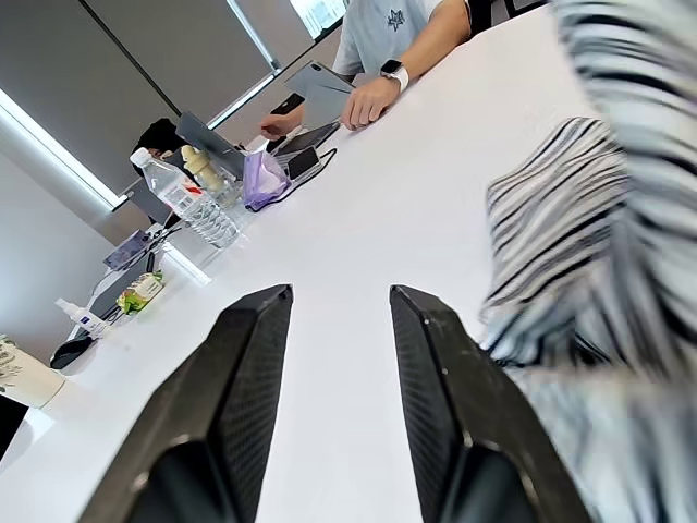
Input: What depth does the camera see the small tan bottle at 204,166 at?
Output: The small tan bottle at 204,166 sits about 32.9 inches away.
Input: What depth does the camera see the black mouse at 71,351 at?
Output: The black mouse at 71,351 sits about 28.3 inches away.
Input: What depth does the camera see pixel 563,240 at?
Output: Pixel 563,240 sits about 8.3 inches away.
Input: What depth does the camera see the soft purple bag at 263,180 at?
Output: The soft purple bag at 263,180 sits about 28.3 inches away.
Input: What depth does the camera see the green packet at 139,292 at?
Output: The green packet at 139,292 sits about 27.5 inches away.
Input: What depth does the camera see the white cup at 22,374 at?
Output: The white cup at 22,374 sits about 22.5 inches away.
